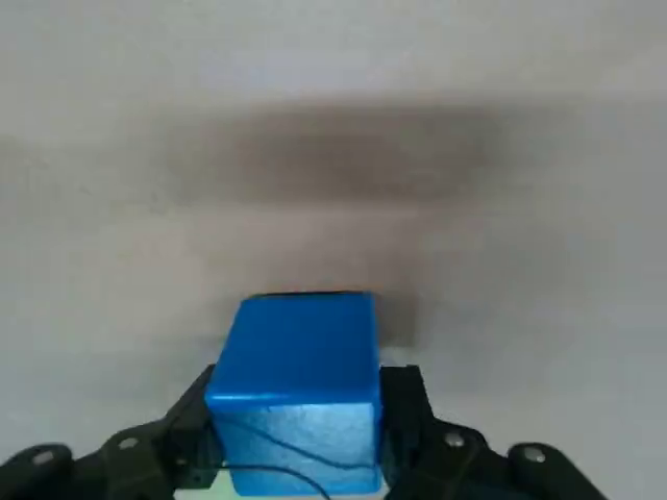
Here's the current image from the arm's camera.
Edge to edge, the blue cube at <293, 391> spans 48 mm.
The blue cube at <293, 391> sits 111 mm from the camera.
